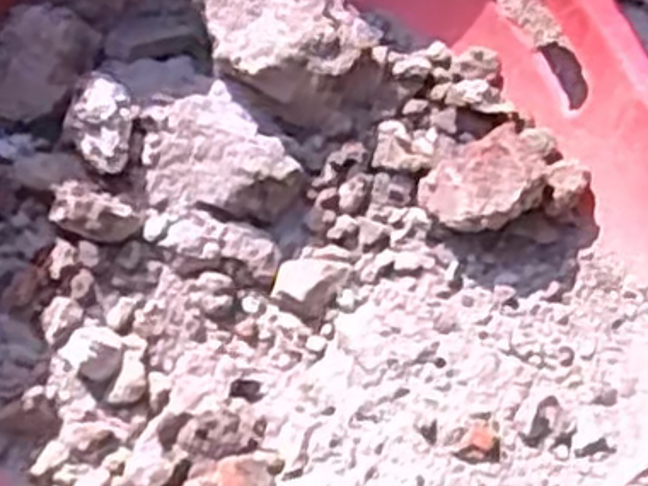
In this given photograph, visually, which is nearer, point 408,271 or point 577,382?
point 577,382

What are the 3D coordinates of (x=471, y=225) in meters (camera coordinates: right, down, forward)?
(0.072, -0.008, 0.534)

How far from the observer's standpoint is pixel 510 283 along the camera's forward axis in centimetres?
54.9

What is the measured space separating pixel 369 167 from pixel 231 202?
7.4 centimetres

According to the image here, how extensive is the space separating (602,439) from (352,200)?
0.18m

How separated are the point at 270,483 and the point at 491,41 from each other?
0.878 ft

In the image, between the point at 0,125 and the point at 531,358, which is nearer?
the point at 531,358

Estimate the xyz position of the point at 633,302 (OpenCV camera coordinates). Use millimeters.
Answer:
(152, 30, 528)

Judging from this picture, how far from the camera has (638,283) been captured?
0.53 metres

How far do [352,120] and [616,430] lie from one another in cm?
21.1

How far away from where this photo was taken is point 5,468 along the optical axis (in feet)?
1.79

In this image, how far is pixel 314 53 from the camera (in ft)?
1.82

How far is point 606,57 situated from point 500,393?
0.598 ft

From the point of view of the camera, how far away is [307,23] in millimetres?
563

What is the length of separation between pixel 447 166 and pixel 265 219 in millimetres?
97

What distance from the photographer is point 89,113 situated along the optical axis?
55.8 centimetres

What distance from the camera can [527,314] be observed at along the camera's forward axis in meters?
0.54

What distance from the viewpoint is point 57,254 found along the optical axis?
56.3cm

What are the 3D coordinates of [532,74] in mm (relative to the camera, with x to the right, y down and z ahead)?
(114, -93, 593)

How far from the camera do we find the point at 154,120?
0.57 meters
